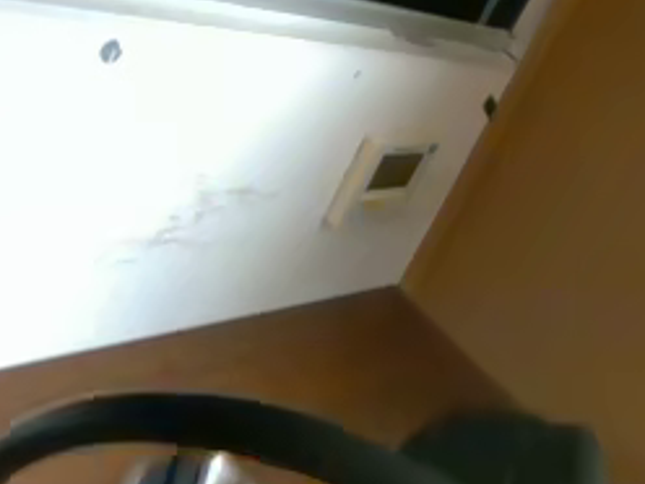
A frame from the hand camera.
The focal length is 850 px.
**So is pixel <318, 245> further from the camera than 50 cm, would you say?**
yes

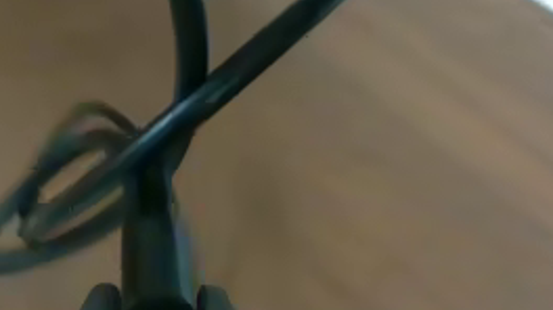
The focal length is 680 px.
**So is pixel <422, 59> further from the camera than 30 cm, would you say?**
yes

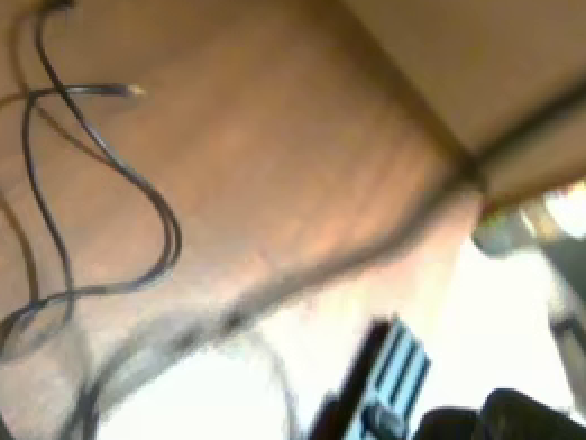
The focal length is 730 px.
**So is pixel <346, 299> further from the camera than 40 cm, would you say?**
yes

